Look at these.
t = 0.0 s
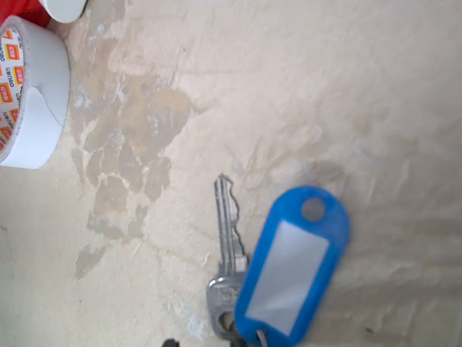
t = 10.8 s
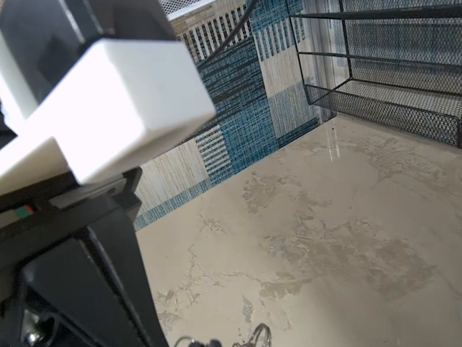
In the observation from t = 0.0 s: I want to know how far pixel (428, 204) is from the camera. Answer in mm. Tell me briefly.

The camera sees pixel (428, 204) at a depth of 77 mm.

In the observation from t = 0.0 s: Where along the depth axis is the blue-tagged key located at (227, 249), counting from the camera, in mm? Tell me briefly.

Looking through the camera, the blue-tagged key located at (227, 249) is about 106 mm away.

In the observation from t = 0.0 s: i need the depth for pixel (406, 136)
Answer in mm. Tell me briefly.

Looking through the camera, pixel (406, 136) is about 81 mm away.

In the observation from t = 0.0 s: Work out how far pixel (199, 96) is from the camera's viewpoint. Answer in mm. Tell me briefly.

Pixel (199, 96) appears at a camera distance of 121 mm.

